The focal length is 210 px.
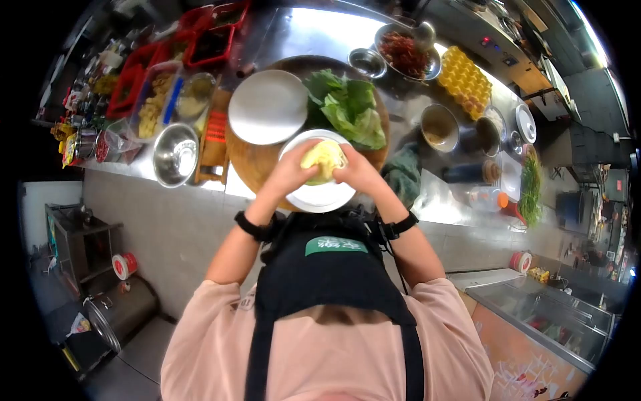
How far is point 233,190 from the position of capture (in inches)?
24.55

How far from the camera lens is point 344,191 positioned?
509mm

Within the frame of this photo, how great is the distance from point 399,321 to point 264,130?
0.501 meters

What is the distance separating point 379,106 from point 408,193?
281mm

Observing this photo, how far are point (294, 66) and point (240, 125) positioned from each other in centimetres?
24.7

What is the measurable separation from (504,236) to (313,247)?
285.3cm

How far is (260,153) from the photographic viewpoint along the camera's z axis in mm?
535

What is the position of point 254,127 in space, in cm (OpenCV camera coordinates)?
(-20.5, -19.2, 48.6)

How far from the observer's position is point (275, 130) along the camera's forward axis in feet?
1.605

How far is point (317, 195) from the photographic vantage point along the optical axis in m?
0.500

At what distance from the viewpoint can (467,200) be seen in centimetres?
72.3

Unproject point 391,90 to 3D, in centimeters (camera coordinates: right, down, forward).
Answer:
(22.3, -41.9, 67.8)

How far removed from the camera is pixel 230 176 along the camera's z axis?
25.38 inches

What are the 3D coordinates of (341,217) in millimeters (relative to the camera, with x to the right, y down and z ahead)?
(22, 45, 531)

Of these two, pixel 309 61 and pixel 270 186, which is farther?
pixel 309 61

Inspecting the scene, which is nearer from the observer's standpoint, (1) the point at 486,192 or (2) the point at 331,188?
(2) the point at 331,188

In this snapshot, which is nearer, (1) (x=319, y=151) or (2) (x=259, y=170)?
(1) (x=319, y=151)

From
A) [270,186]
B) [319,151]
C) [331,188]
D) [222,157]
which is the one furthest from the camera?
[222,157]

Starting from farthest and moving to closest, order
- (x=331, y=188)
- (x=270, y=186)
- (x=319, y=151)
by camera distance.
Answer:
(x=331, y=188) > (x=319, y=151) > (x=270, y=186)

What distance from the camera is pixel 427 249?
358 mm

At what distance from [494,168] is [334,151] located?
0.474 meters

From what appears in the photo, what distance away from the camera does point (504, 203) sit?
56.2 centimetres

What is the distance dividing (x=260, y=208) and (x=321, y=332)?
231 millimetres
